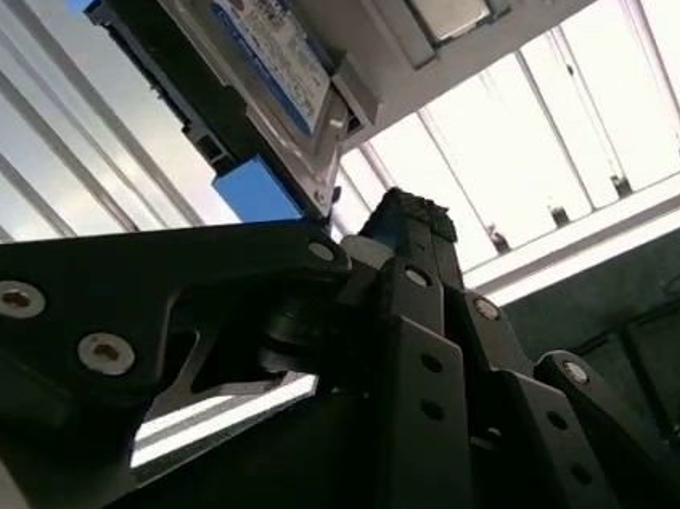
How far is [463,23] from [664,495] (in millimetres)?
273

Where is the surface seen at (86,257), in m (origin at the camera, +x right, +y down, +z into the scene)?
(-0.033, 0.000, 0.086)

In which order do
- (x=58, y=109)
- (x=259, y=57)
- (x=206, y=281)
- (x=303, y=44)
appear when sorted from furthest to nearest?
1. (x=58, y=109)
2. (x=303, y=44)
3. (x=259, y=57)
4. (x=206, y=281)

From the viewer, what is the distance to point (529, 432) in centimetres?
8.7

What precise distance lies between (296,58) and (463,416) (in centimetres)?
22.8

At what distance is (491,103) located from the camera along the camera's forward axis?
0.356 meters

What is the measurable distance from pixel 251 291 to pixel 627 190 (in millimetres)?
339

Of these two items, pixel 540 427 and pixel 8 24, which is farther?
pixel 8 24

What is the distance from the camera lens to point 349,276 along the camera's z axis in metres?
0.113

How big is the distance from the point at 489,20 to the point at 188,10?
16.9 centimetres

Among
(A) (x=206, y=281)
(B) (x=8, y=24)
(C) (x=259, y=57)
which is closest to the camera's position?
(A) (x=206, y=281)

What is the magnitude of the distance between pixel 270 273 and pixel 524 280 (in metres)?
0.339

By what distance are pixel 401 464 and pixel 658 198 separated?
36.1cm

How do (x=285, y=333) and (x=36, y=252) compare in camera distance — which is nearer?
(x=36, y=252)

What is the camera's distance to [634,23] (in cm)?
32.8

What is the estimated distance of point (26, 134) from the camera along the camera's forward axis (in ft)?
1.284

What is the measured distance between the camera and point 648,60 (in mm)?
337

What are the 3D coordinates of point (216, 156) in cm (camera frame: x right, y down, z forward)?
(-4.1, -3.3, 21.7)

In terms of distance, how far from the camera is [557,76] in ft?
1.135

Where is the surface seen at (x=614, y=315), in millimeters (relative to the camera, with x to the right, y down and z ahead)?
(617, 138, 1398)

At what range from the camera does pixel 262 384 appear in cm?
10.8

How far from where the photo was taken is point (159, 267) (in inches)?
3.57

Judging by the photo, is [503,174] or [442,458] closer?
[442,458]
